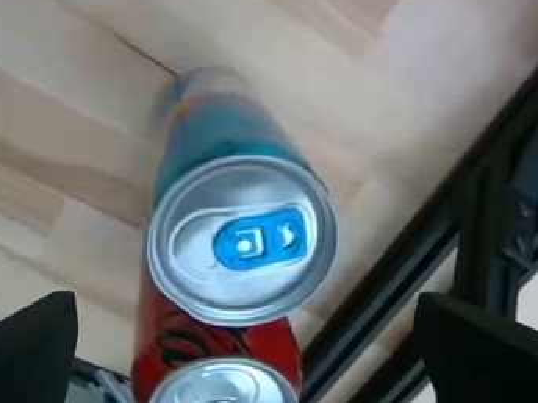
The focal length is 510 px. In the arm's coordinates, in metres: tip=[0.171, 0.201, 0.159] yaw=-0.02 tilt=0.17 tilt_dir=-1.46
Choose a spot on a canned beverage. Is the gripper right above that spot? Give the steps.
Canned beverage: at (243, 214)
Spot straight below the gripper: (248, 241)
Error right in the image ≈ -0.002 m
Error up in the image ≈ 0.007 m
Image right, in the arm's axes = (cos(yaw), sin(yaw)) = (cos(-0.02), sin(-0.02)) = (1.000, -0.020)
Image up, in the arm's axes = (-sin(yaw), cos(yaw)) = (0.020, 1.000)
Move = error right * image right + error up * image up = -0.002 * (1.000, -0.020) + 0.007 * (0.020, 1.000) = (-0.002, 0.007) m
New position = tip + move = (0.171, 0.201) + (-0.002, 0.007) = (0.169, 0.208) m
Length of the move = sqrt((-0.002)^2 + 0.007^2) = 0.007 m
Lined up (within 0.02 m)? 0.007 < 0.02, so yes
